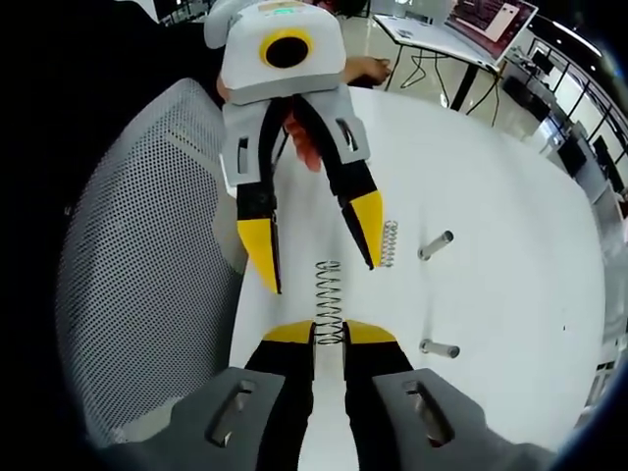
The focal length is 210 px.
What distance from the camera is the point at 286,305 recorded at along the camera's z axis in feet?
0.67

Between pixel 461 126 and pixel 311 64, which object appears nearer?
pixel 311 64

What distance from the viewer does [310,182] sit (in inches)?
10.41

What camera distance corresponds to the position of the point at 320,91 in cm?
11.9

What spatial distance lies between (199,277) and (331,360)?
165mm

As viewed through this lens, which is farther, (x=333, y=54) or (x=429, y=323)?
(x=429, y=323)

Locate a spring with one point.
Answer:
[329, 288]

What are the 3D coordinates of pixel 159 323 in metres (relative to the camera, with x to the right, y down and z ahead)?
(-0.160, 0.090, 0.142)

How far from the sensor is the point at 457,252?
221mm

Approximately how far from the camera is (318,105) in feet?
0.39

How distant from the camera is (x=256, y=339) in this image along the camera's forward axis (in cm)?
18.8

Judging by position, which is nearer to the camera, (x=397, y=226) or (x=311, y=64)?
(x=311, y=64)

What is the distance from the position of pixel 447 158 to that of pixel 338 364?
33.7 cm

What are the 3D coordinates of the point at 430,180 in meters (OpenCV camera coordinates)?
(0.156, -0.075, 0.266)

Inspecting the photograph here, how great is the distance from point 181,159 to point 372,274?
23.2 cm

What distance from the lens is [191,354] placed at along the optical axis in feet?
0.55

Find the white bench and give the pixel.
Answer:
(510, 295)

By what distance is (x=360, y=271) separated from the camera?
216 millimetres

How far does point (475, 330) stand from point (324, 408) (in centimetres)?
19.5
